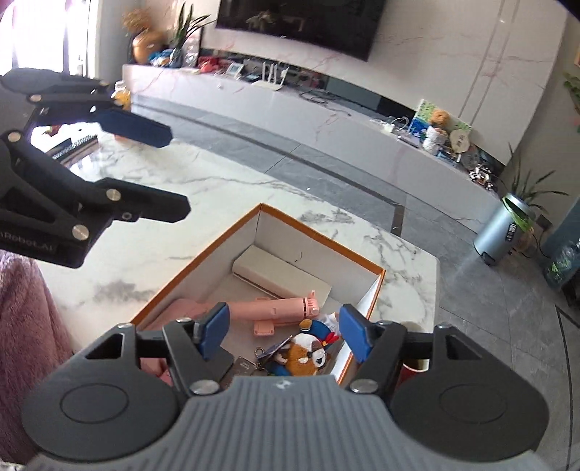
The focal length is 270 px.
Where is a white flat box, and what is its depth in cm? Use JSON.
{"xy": [279, 274], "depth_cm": 41.2}
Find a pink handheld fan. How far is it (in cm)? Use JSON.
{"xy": [279, 308], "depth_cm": 36.4}
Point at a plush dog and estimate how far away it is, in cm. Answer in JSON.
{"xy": [305, 357], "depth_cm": 32.2}
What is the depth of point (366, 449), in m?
0.04
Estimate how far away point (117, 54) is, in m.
1.77
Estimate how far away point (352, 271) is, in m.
0.37
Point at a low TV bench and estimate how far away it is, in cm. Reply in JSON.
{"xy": [326, 120], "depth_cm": 156.0}
